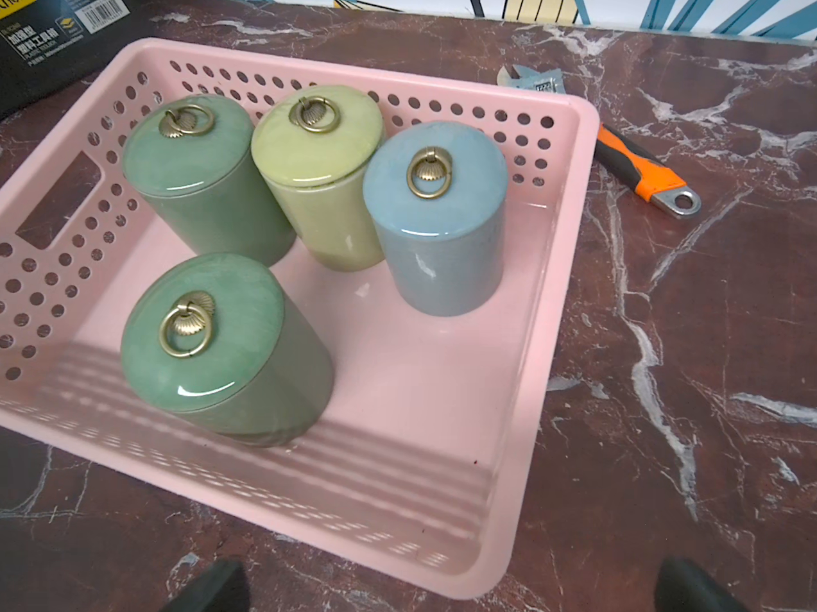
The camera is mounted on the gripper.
<question>In an unaltered print of this photo, which half, right or left, should you tell a friend to check for the olive-green tea canister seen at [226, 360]?</question>
<answer>Left.</answer>
<question>In a top-bottom mirrored copy of this photo, which side shows the olive-green tea canister, right or left?</question>
<answer>Left.</answer>
